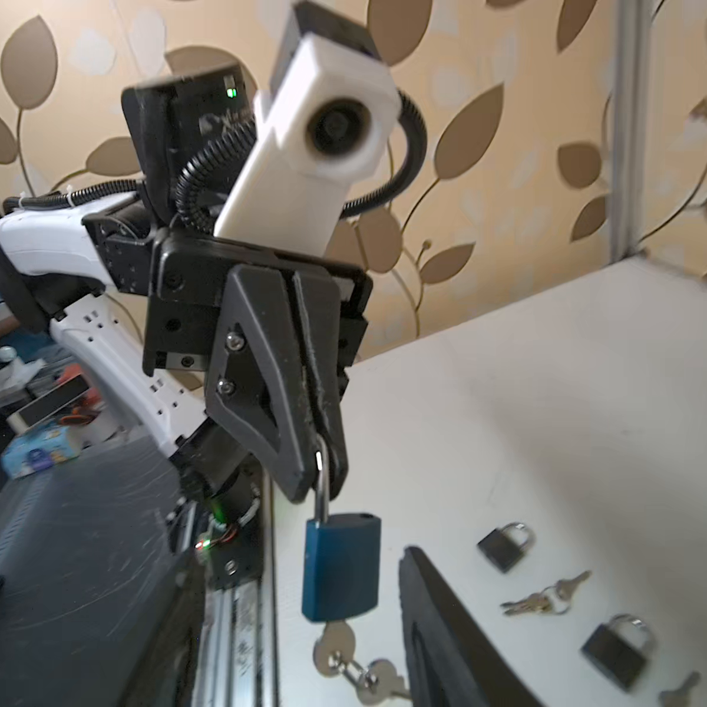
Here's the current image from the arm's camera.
Suppose a cable pulls the lock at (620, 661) and the key at (380, 683) toward the lens at the same speed. Does the lock arrive first?
no
If the robot shifts sideways to the camera's right, does it go toward or away from the lock?
toward
If a perception system reported the lock's side relative to the gripper in the camera view with left and right swapped by a bug, which side would it report, right or left?
left
